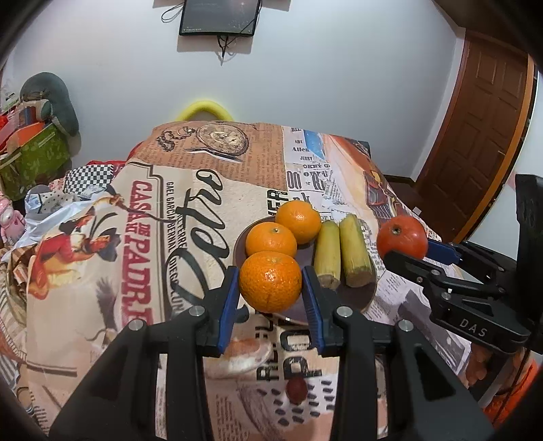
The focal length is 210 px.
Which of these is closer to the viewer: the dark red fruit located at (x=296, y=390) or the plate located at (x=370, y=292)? the dark red fruit
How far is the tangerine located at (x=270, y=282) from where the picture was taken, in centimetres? 10.2 centimetres
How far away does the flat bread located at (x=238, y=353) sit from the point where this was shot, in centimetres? 16.3 centimetres
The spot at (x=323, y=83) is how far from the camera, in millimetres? 1093 millimetres
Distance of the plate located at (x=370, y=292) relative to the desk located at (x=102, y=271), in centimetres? 32.5 centimetres
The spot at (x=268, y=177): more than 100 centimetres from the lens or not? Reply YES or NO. NO
